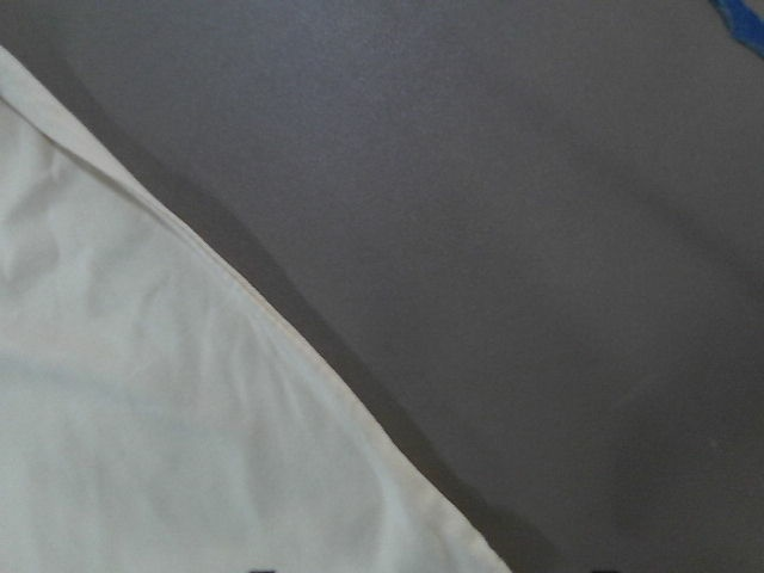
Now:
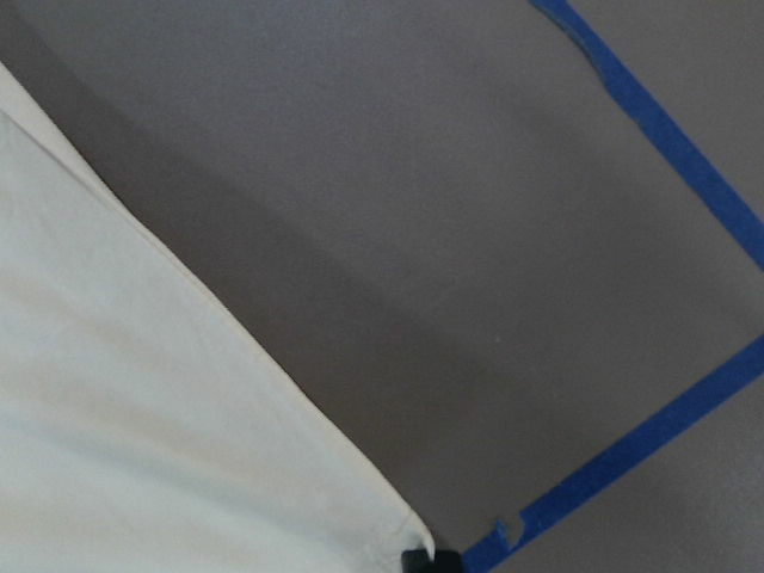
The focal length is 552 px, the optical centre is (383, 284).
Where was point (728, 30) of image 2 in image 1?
out of view
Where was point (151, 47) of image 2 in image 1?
[269, 97]
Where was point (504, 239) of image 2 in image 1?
[711, 319]
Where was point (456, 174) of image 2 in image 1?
[645, 240]
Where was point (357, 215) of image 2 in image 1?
[521, 289]
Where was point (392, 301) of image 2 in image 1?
[568, 394]
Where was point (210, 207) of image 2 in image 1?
[340, 279]
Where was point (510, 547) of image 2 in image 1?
out of view
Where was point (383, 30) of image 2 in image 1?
[547, 73]
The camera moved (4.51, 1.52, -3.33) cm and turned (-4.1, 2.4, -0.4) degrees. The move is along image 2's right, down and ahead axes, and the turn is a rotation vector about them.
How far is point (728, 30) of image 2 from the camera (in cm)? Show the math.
Match in image 1: out of view, so can't triangulate
Depth by eye ≈ 18.7 cm
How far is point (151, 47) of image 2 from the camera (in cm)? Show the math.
Match in image 1: (269, 97)
Lens distortion: small
With the camera's turn undone = (269, 97) rotated by (4.1, -2.4, 0.4) degrees = (243, 49)
Disparity in x = 243 - 151 = 92 px
Pixels from centre = 243 - 383 = -140 px
Depth = (focal length * move right - pixels from centre * move ahead) / disparity = (552 * 4.51 - (-140) * (-3.33)) / 92 = (2489.52 - 466.2) / 92 = 2023.32 / 92 = 22.0 cm
